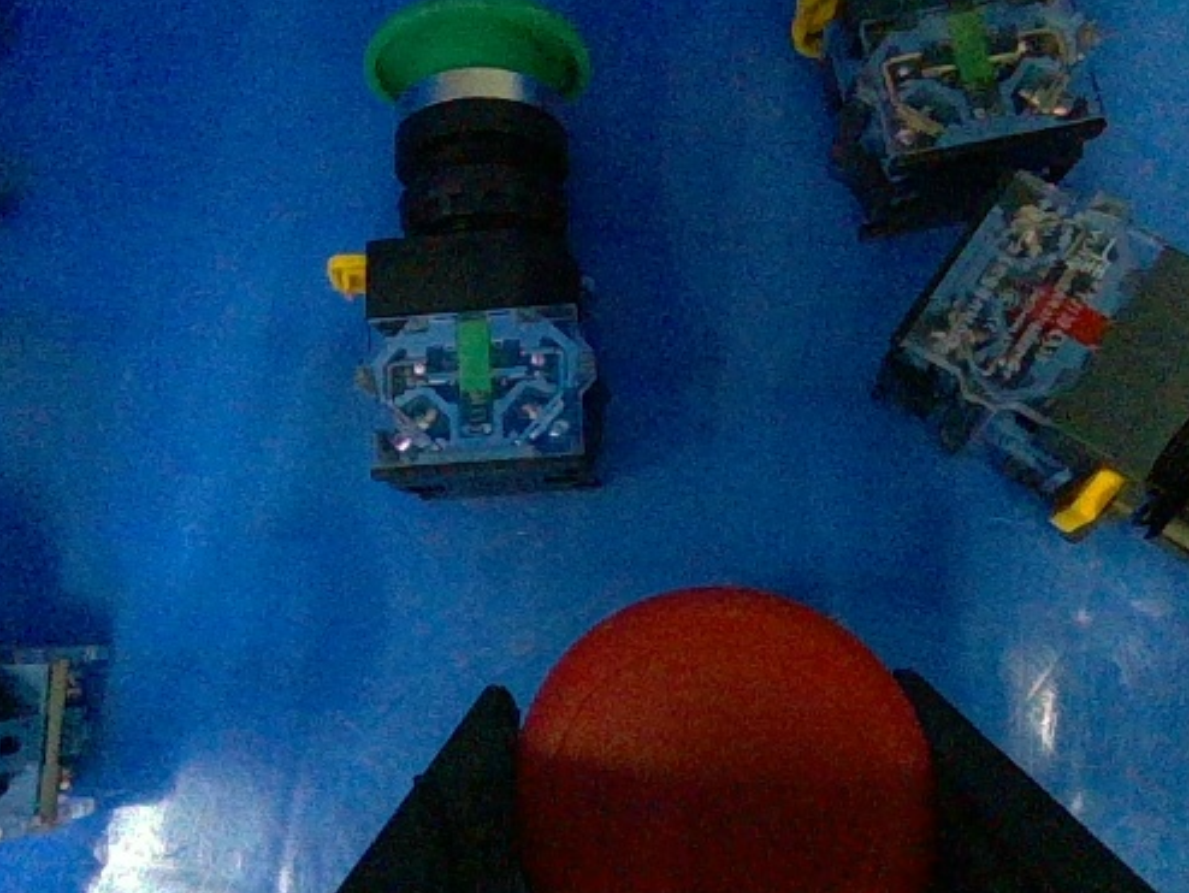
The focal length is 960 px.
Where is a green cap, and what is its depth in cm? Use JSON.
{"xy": [460, 30], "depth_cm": 15.0}
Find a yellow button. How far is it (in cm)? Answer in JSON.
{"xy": [1101, 487], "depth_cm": 13.1}
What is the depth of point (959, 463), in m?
0.159
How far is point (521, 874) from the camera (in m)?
0.080
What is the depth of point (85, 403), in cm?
17.5
